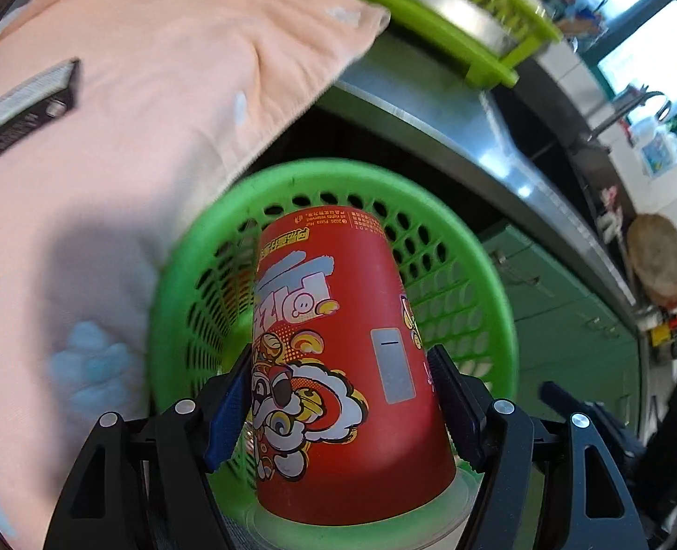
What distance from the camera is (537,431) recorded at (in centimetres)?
6.2

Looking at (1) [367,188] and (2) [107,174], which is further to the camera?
(1) [367,188]

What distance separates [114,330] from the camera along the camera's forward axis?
9.1 centimetres

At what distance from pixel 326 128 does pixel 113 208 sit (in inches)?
7.89

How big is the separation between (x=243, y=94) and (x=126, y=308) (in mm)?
151

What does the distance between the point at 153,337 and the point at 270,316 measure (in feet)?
0.227

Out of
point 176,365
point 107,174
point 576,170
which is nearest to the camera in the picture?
point 107,174

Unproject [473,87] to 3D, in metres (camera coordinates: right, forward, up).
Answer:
(0.212, 0.348, 0.298)

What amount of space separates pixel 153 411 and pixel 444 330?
0.257m

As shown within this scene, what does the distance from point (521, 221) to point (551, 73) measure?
0.578 metres

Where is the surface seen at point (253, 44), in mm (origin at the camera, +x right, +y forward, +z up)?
(-66, 160, 176)

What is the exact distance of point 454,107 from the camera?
27.2 centimetres

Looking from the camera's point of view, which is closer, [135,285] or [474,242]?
[135,285]

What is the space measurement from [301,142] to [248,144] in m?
0.081

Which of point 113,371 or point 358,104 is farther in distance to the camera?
point 358,104

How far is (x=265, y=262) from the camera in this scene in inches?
4.45

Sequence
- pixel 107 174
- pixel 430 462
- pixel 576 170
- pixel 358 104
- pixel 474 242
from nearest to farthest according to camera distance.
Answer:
pixel 430 462
pixel 107 174
pixel 358 104
pixel 474 242
pixel 576 170

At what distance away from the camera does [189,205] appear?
13.8 cm

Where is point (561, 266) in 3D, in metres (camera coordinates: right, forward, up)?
(0.359, 0.365, 0.015)

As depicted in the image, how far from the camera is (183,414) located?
2.71 inches

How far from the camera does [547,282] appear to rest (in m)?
0.411

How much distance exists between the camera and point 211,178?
0.502 feet

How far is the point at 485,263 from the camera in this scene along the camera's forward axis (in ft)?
0.764
